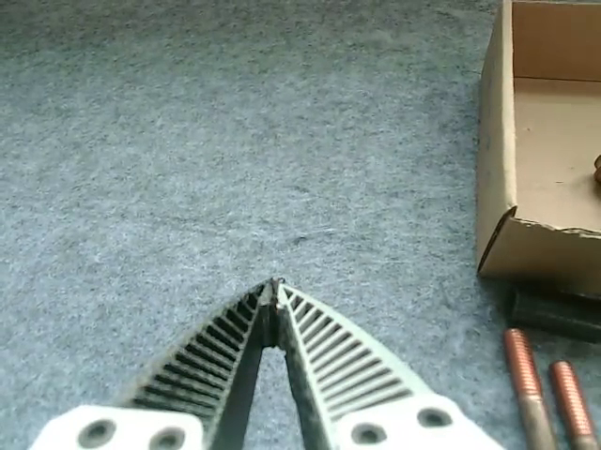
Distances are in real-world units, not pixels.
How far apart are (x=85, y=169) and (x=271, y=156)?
0.412 feet

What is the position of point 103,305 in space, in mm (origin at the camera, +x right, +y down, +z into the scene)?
(-101, 42, 218)

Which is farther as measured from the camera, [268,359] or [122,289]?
[122,289]

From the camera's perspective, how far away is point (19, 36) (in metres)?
0.407

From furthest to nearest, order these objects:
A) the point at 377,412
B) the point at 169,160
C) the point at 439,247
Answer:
the point at 169,160 → the point at 439,247 → the point at 377,412

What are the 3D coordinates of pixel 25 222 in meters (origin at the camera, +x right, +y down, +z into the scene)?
(-0.168, -0.001, 0.261)

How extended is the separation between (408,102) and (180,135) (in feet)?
0.502

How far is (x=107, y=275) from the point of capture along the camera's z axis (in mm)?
229

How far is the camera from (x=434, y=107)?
0.270 m

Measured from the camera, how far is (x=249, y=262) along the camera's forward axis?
0.726 ft

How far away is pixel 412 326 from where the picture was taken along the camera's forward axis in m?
0.189

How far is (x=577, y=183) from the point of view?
219 millimetres

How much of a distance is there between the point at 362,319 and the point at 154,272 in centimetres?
11.2

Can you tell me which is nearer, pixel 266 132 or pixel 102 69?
pixel 266 132

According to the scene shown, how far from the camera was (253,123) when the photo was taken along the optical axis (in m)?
0.285

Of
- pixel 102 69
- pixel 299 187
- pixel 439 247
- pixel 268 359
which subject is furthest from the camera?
pixel 102 69

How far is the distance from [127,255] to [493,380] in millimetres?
191

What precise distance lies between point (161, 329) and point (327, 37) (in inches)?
9.76

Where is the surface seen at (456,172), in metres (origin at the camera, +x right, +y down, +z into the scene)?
(0.087, -0.029, 0.237)

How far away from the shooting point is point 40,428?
0.613 feet

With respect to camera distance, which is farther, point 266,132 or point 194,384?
point 266,132

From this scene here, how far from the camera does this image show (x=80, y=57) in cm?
36.5

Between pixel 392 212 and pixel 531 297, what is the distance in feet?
0.254
